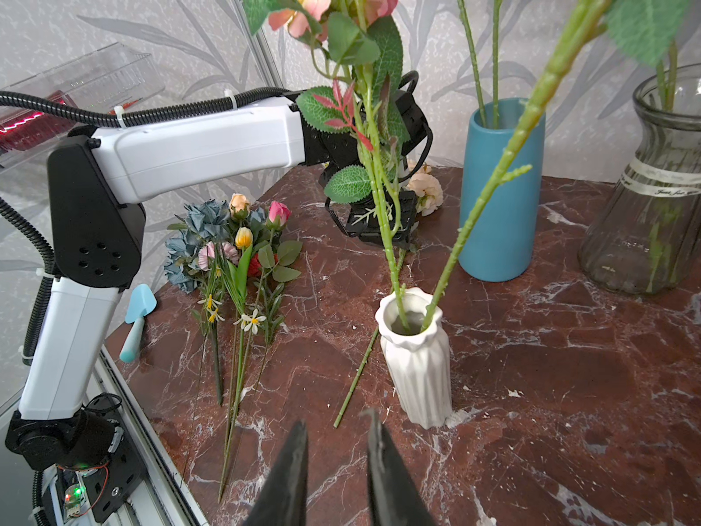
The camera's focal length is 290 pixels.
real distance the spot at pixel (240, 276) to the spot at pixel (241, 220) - 5.9in
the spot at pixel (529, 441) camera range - 12.5in
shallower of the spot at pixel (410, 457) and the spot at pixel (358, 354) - The spot at pixel (410, 457)
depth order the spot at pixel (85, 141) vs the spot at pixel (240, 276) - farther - The spot at pixel (240, 276)
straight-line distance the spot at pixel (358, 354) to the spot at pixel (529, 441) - 8.5in
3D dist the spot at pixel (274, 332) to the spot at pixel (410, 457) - 10.9in
